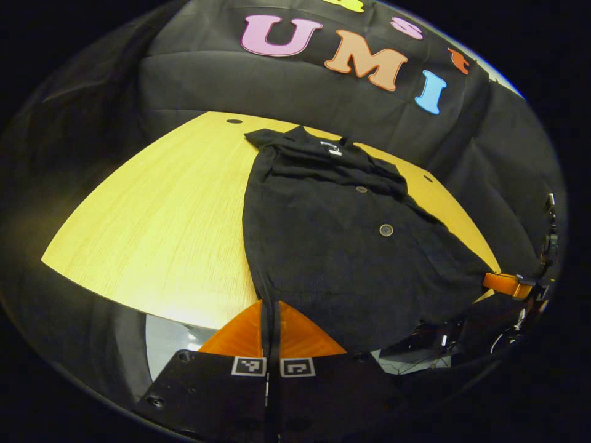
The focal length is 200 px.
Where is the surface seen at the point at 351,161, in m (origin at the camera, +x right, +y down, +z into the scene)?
(0.107, -0.126, 0.338)

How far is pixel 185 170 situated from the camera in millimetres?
267

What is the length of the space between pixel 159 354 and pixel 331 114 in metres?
1.198

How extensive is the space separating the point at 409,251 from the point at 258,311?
0.230m

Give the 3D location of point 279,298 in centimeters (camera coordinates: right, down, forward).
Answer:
(-1.3, 7.5, 15.5)

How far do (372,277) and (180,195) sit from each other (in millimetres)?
262

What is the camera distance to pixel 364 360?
6.4cm

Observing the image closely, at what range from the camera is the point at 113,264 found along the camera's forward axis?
0.123m

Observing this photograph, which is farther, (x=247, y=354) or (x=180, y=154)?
(x=180, y=154)

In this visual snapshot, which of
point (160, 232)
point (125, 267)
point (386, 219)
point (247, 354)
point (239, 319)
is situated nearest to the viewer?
point (247, 354)

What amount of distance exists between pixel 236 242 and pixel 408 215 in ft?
1.017

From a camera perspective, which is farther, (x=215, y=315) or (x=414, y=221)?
(x=414, y=221)

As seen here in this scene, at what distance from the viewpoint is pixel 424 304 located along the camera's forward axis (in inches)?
7.02

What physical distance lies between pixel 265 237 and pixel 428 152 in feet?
3.168

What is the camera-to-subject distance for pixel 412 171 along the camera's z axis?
66.5 centimetres

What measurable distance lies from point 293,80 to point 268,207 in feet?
2.170

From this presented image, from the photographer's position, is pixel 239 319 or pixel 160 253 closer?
pixel 239 319

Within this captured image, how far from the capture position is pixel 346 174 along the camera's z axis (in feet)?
1.108

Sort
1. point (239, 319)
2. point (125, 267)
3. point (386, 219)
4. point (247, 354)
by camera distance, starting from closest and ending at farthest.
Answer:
point (247, 354) → point (239, 319) → point (125, 267) → point (386, 219)

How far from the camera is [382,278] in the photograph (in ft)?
0.657

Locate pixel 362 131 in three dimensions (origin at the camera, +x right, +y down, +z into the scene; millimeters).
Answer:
(305, -443, 733)

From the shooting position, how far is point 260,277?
0.162 m

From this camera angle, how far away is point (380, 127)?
2.338 feet
